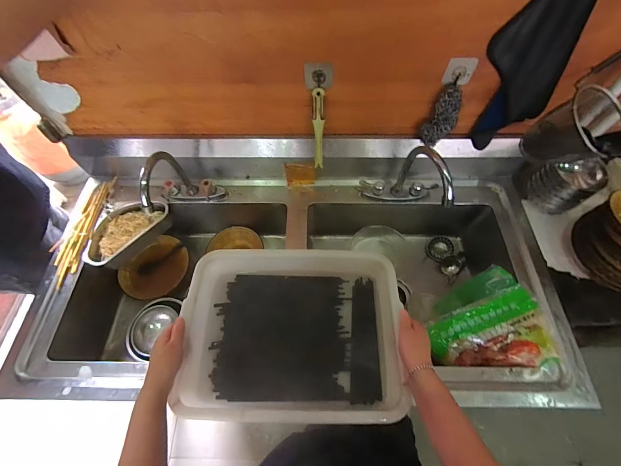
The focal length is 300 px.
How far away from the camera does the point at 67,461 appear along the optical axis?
1.385 metres

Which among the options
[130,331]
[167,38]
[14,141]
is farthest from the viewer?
[14,141]

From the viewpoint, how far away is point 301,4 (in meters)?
0.499

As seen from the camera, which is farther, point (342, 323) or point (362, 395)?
point (342, 323)

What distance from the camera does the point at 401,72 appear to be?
610mm

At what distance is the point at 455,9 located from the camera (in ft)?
1.657

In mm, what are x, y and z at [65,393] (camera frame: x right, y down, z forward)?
(-475, 311, 577)

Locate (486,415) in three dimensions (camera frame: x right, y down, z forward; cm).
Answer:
(71.5, 74.0, 120.8)

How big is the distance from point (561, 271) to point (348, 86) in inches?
25.41

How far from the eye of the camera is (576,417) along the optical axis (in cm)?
115.1

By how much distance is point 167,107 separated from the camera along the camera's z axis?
0.687 metres

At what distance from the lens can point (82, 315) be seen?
2.344 ft

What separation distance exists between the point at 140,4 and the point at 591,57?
794 millimetres

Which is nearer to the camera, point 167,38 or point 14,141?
point 167,38

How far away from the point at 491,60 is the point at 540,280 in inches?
19.09

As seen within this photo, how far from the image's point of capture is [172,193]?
2.567ft

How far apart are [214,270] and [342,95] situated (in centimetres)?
47.0

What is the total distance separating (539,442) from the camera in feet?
3.694

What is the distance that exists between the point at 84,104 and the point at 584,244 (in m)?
1.145

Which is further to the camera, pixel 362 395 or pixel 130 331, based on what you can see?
pixel 130 331

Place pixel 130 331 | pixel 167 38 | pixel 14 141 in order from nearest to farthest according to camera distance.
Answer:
1. pixel 167 38
2. pixel 130 331
3. pixel 14 141

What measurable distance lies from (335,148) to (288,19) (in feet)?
0.969

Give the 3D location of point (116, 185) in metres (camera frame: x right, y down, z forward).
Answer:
(-0.534, -0.132, 0.821)
